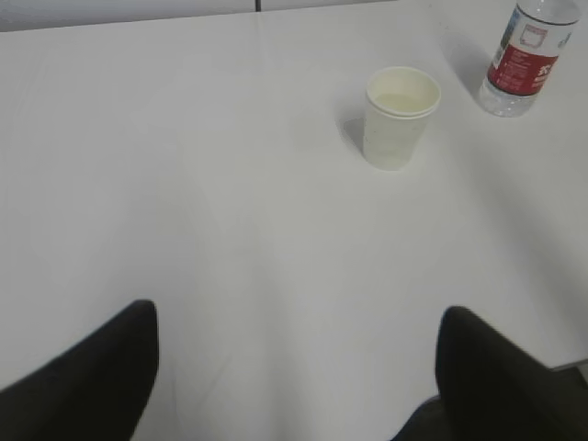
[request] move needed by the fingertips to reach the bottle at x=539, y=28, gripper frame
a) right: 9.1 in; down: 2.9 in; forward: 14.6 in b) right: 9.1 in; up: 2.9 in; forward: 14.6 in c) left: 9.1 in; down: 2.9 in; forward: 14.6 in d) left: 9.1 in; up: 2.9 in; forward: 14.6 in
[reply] b
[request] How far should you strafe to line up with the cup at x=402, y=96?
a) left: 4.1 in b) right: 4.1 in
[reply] b
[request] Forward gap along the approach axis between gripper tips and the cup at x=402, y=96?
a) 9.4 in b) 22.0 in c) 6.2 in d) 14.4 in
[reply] d
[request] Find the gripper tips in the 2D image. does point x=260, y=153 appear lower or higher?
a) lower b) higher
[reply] b
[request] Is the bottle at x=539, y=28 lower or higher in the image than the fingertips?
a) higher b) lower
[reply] a
